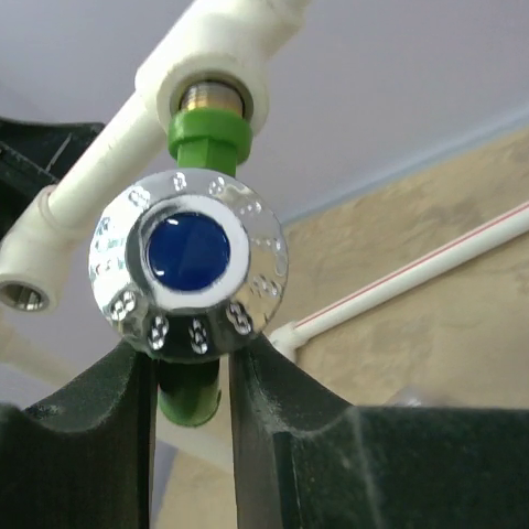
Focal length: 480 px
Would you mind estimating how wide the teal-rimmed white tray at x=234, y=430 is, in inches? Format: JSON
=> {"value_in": null}
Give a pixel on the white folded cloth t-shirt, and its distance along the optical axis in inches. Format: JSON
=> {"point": null, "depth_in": null}
